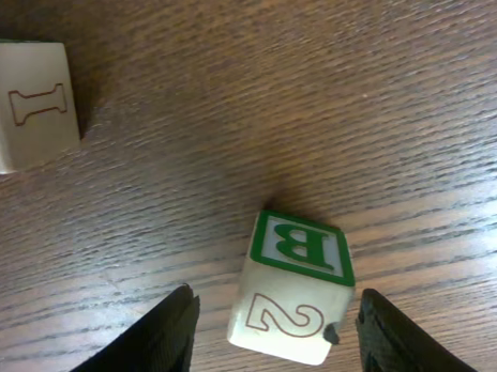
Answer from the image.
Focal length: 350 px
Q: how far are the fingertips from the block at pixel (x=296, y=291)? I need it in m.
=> 0.010 m
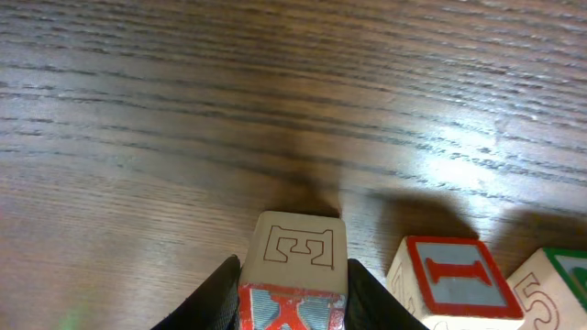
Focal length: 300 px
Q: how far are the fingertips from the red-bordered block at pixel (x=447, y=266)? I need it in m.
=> 0.053 m
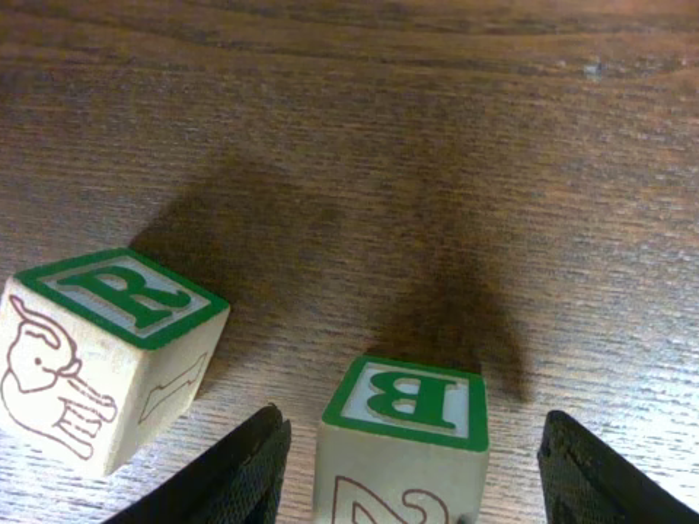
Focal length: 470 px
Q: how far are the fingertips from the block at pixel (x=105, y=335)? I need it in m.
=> 0.059 m
